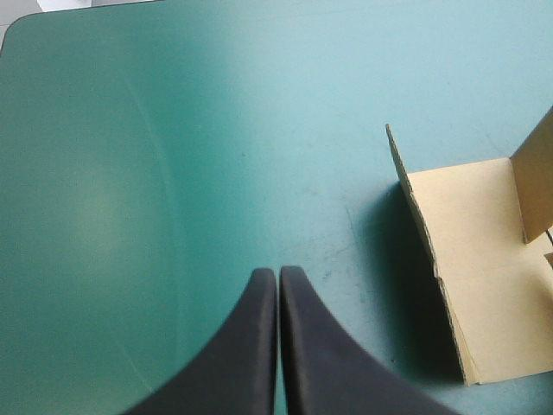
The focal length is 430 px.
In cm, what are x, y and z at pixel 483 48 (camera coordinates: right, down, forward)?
(23.4, -15.3, 48.1)

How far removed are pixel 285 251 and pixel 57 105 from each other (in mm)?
290

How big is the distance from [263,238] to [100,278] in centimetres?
14.1

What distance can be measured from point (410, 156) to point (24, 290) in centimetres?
36.4

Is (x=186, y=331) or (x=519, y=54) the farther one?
(x=519, y=54)

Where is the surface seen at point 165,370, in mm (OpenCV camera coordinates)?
(-81, 140, 327)

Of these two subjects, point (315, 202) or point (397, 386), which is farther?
point (315, 202)

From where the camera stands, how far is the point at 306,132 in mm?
432

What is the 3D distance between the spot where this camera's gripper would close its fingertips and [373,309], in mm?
249

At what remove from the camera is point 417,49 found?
48.3 centimetres

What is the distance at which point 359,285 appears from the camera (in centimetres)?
35.6

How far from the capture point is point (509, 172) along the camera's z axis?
0.403 metres

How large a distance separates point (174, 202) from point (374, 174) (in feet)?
0.623

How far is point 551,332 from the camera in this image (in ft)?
1.097

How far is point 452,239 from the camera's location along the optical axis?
1.226 feet

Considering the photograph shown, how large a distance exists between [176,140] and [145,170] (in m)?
0.044

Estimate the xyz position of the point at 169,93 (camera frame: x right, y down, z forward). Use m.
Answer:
(-0.111, -0.099, 0.460)

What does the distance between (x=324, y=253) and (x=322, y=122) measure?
142 mm

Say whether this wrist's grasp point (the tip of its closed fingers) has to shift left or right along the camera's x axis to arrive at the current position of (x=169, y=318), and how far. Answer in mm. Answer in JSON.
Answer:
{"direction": "left", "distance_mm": 84}

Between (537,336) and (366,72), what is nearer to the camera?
(537,336)

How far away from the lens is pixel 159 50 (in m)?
0.491

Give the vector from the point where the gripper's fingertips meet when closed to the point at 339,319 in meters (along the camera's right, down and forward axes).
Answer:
(0.051, 0.075, 0.223)

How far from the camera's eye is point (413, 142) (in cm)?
42.5

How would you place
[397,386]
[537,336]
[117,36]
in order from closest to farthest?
[397,386] → [537,336] → [117,36]

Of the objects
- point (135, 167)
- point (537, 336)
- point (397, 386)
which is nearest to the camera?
point (397, 386)

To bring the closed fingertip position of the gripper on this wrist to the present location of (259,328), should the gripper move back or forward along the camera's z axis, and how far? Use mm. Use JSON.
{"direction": "back", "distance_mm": 35}

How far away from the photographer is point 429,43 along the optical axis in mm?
487
